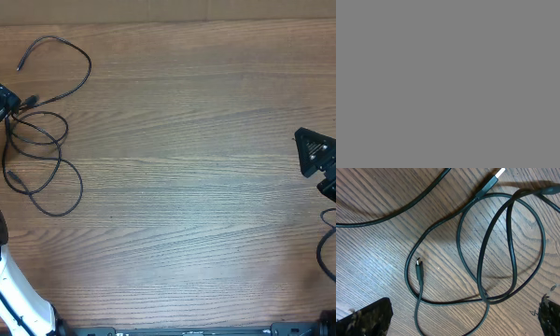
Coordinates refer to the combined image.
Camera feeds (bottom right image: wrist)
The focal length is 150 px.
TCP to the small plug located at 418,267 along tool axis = 10.0 centimetres
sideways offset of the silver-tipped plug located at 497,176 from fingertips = 3.3 centimetres to the right
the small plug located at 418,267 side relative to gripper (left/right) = left
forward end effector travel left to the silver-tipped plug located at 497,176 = 10.7 centimetres
